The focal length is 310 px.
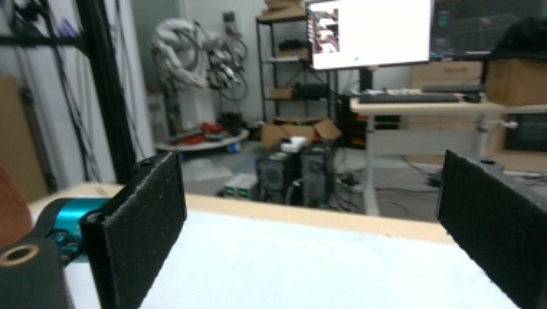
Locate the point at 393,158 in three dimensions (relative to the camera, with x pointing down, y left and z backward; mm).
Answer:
(38, -1067, -2762)

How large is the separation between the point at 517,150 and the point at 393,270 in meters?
2.61

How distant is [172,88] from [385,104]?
7.358 feet

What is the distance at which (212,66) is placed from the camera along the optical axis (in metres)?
3.17

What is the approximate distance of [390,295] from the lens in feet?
1.04

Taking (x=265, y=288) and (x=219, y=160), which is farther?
(x=219, y=160)

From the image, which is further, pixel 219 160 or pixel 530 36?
pixel 219 160

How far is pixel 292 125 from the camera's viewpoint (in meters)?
2.84

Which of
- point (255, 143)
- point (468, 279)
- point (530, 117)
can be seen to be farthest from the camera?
point (255, 143)

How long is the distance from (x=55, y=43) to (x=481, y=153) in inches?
81.91

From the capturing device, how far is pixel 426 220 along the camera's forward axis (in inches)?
69.14

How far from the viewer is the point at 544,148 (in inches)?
88.56

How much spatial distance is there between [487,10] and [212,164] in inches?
88.74

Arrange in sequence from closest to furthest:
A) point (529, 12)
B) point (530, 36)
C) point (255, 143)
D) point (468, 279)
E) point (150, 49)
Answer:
point (468, 279)
point (530, 36)
point (529, 12)
point (150, 49)
point (255, 143)

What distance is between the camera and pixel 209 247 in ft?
1.38

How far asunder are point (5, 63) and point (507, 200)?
228.8cm

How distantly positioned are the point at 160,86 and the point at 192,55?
0.43 meters

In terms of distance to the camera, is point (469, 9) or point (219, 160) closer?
point (469, 9)

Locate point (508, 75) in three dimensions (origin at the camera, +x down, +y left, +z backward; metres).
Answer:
(-0.316, -0.939, -1.227)

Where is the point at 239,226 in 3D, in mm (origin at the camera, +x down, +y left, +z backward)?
(107, 50, -467)

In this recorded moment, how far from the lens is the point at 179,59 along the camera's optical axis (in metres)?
3.00

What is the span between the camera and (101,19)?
4.258ft

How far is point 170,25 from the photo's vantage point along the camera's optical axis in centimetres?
277.5
